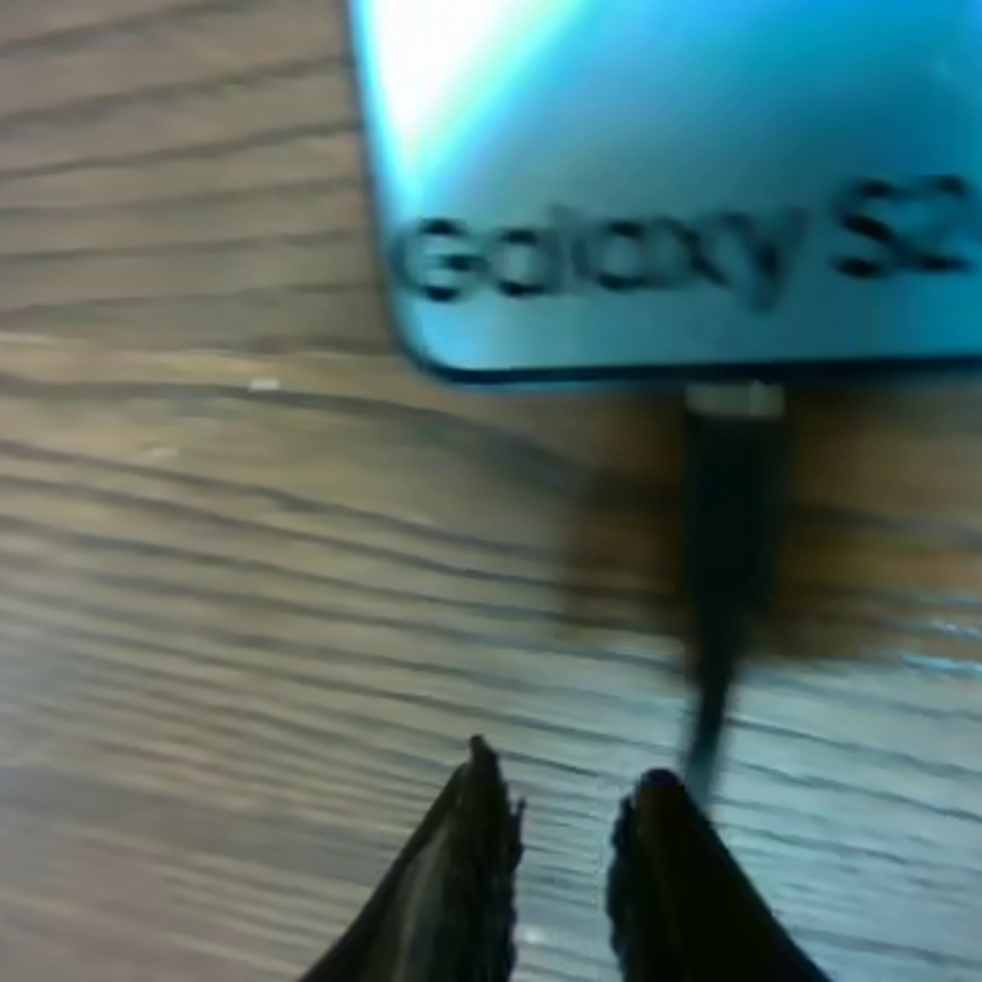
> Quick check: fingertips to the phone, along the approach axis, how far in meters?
0.018
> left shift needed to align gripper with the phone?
no
